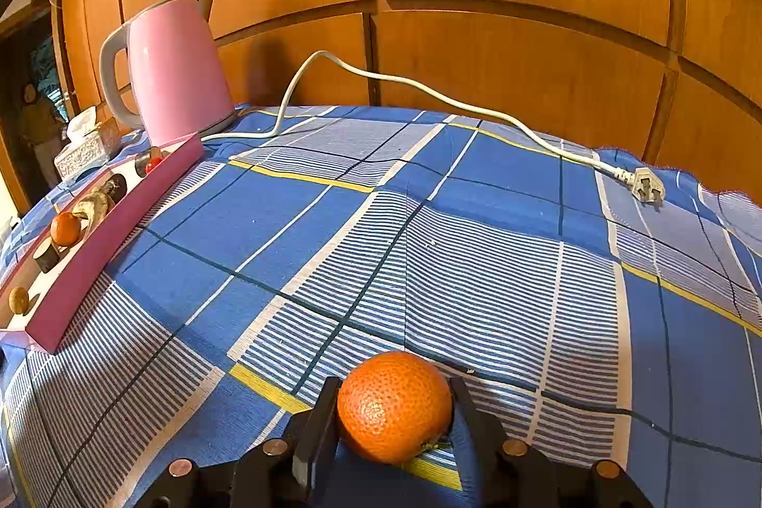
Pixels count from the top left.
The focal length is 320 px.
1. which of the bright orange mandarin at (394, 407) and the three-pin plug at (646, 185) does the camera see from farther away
The three-pin plug sits farther back.
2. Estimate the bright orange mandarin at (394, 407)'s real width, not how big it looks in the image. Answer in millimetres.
36 mm, roughly.
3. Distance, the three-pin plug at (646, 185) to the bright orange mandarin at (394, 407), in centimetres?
About 29.9 cm apart.
